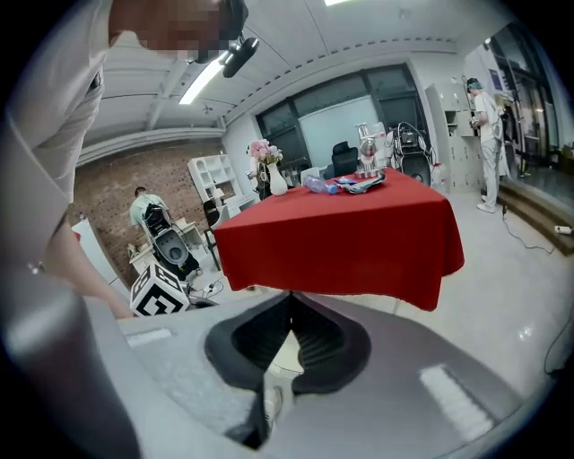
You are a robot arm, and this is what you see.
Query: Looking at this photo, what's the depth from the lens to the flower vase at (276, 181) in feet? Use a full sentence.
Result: The scene depth at the flower vase at (276, 181) is 2.7 feet.
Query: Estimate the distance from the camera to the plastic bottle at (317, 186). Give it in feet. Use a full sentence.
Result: The plastic bottle at (317, 186) appears at a camera distance of 1.8 feet.
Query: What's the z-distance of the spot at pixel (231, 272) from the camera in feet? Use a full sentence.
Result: Looking through the camera, the spot at pixel (231, 272) is about 2.0 feet away.
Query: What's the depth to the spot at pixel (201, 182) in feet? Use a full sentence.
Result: The distance between the camera and the spot at pixel (201, 182) comes out to 8.1 feet.
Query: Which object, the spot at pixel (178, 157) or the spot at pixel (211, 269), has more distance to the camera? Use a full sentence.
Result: Between the spot at pixel (178, 157) and the spot at pixel (211, 269), the object deeper in the scene is the spot at pixel (178, 157).
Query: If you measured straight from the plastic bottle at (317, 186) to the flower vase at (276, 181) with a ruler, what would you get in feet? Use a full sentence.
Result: Taking depth into account, the plastic bottle at (317, 186) and the flower vase at (276, 181) are 1.2 feet apart.
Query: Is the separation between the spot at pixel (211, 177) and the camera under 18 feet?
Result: Yes
